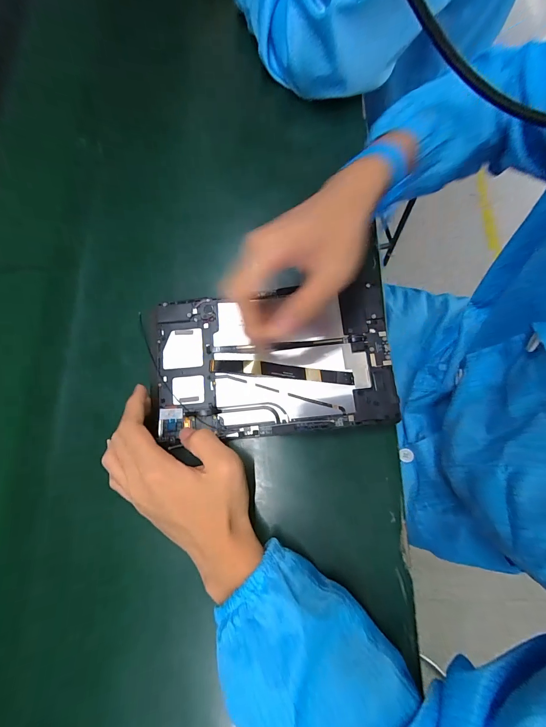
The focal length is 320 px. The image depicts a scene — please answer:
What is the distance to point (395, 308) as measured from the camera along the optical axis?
50.7 cm

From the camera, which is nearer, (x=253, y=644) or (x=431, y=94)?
(x=253, y=644)

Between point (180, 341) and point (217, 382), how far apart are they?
2.41 inches

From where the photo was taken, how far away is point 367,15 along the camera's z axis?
343mm

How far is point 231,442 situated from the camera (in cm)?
32.5

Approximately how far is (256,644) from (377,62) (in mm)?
610

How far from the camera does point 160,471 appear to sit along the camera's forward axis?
0.827 ft

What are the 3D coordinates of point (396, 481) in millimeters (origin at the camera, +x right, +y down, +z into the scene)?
(121, 115, 312)

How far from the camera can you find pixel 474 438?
0.30 metres

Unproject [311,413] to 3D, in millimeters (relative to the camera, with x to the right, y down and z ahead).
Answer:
(38, 50, 316)

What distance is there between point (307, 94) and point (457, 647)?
1.29m

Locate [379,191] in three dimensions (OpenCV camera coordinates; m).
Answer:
(0.091, -0.147, 0.272)

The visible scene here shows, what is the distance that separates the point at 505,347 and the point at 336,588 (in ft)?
0.87

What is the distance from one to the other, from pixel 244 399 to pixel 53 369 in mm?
217

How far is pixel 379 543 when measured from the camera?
29.9 centimetres

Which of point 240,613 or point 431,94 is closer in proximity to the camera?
point 240,613

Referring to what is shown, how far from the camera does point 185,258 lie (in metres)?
0.38

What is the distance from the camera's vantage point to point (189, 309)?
0.34 m

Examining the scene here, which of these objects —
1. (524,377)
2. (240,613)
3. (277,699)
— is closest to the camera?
(277,699)

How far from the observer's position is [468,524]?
0.40 metres

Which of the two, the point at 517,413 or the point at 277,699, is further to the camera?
the point at 517,413

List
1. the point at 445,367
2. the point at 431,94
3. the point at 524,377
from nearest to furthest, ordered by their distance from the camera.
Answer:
the point at 524,377 < the point at 431,94 < the point at 445,367

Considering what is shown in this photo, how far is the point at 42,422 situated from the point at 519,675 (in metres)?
0.46
